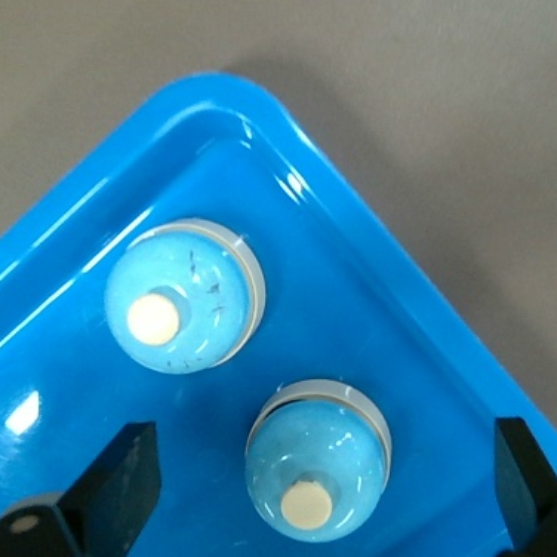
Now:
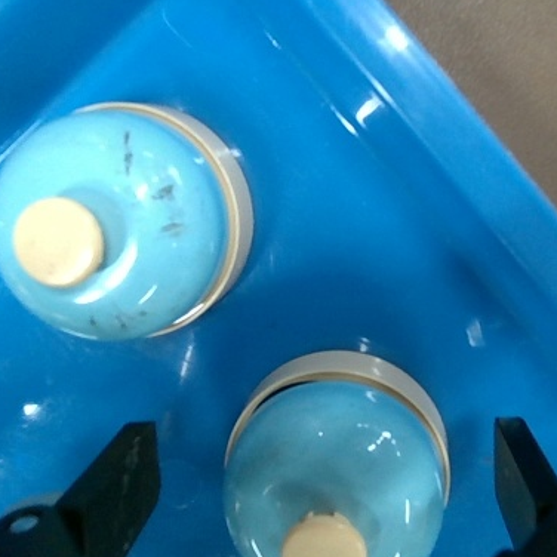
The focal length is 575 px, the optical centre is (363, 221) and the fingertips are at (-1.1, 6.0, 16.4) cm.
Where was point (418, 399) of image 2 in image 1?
[372, 412]
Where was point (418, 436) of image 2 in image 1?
[369, 436]
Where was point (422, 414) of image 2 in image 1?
[373, 422]
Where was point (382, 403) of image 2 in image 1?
[347, 415]
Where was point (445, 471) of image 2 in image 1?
[387, 459]
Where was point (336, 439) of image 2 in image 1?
[316, 437]
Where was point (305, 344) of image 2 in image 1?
[300, 374]
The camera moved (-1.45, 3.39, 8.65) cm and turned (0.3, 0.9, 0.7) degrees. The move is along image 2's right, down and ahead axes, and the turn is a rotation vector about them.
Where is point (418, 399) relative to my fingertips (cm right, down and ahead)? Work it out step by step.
In image 1: (372, 412)
Lens distortion: small
Without the rotation = (372, 412) rotated by (-0.3, -0.9, -0.7) degrees = (365, 415)
Disparity in x = 365 - 418 = -53 px
Pixels from centre = 365 - 363 = 2 px
Depth = (focal length * move right - pixels from centre * move ahead) / disparity = (575 * (-1.45) - 2 * 8.65) / (-53) = (-833.75 - 17.3) / (-53) = -851.05 / (-53) = 16.1 cm
Right of the camera = (x - centre x) * depth / focal length = (418 - 363) * 16.1 / 575 = 1.5 cm
Down from the camera = (y - centre y) * depth / focal length = (399 - 221) * 16.1 / 575 = 5.0 cm
From the fingertips = (right, down, depth) - fingertips = (1.5, 5.0, 16.1) - (-1.1, 6.0, 16.4) = (2.6, -1.0, -0.3) cm
Between the fingers? maybe
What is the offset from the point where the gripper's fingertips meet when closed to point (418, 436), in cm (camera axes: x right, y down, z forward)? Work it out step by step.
In image 1: (369, 436)
Lens distortion: small
Without the rotation = (369, 436) rotated by (-0.3, -0.9, -0.7) degrees = (363, 439)
Disparity in x = 363 - 418 = -55 px
Pixels from centre = 363 - 363 = 0 px
Depth = (focal length * move right - pixels from centre * move ahead) / disparity = (575 * (-1.45) - 0 * 8.65) / (-55) = (-833.75 - 0) / (-55) = -833.75 / (-55) = 15.2 cm
Right of the camera = (x - centre x) * depth / focal length = (418 - 363) * 15.2 / 575 = 1.5 cm
Down from the camera = (y - centre y) * depth / focal length = (436 - 221) * 15.2 / 575 = 5.7 cm
From the fingertips = (right, down, depth) - fingertips = (1.5, 5.7, 15.2) - (-1.1, 6.0, 16.4) = (2.6, -0.3, -1.2) cm
Between the fingers? maybe
